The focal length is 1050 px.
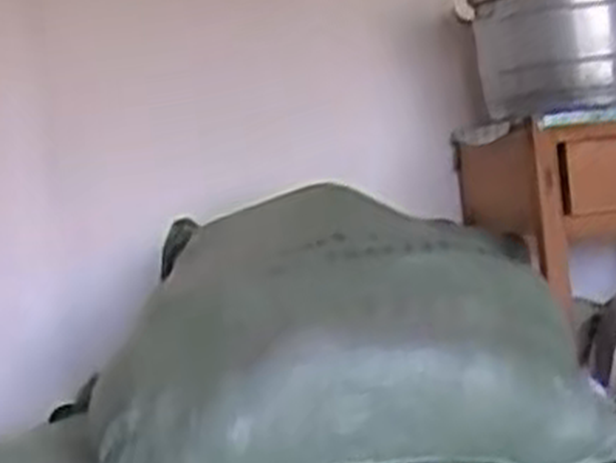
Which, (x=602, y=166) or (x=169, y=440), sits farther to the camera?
(x=602, y=166)

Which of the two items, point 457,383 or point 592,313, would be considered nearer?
point 457,383

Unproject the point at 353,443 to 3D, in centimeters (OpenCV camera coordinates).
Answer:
(6.4, 29.5, 146.2)

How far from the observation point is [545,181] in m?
1.897

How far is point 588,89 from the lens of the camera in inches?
72.49

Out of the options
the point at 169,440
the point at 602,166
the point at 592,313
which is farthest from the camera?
the point at 592,313

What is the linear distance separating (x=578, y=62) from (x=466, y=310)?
577mm

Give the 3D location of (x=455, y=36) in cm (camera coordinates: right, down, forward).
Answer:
(34.7, -45.8, 246.0)

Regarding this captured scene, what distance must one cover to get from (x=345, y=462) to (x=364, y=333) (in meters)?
0.179

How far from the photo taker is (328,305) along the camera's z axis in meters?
1.500

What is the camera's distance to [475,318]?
60.25 inches

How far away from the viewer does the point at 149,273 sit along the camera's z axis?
2334 mm

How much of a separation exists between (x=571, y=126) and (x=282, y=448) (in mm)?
803

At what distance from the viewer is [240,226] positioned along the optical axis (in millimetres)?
1954

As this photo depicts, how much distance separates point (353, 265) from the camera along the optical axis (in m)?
1.602

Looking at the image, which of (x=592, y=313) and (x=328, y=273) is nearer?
(x=328, y=273)

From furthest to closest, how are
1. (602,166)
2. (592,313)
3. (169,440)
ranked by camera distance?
(592,313)
(602,166)
(169,440)

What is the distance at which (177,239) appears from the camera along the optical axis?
7.219 ft

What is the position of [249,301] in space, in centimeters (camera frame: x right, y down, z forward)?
(-8.2, 9.9, 150.4)

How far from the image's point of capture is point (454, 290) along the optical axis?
61.94 inches

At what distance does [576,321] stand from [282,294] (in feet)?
2.609

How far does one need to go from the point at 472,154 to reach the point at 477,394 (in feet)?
2.523

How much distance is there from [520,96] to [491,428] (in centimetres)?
64.6
